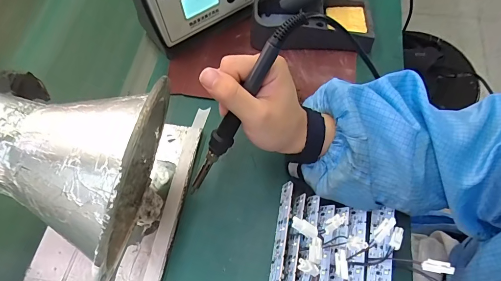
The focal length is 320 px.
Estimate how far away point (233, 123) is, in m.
0.281
